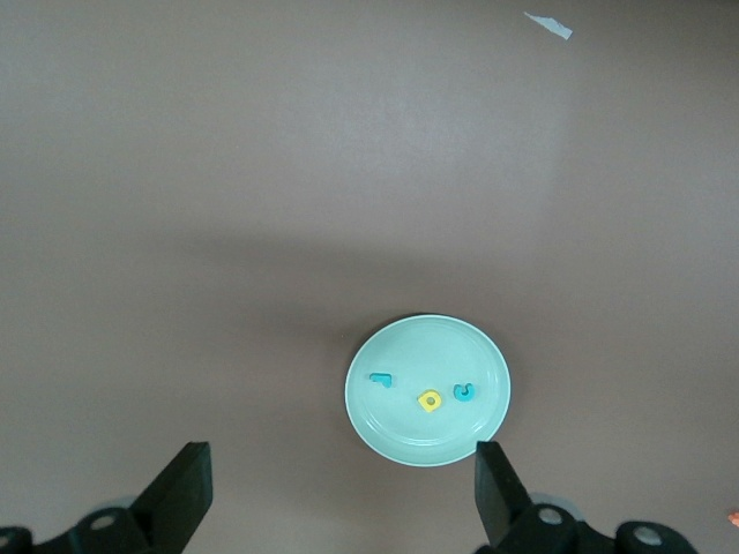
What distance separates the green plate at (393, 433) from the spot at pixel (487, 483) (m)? 0.449 m
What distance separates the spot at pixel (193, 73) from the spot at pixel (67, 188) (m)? 0.196 m
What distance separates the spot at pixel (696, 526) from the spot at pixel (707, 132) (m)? 0.516 m
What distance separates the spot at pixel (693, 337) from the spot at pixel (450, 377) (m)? 0.301 m
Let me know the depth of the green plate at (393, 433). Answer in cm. 56.1 cm
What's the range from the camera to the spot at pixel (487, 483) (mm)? 131 mm
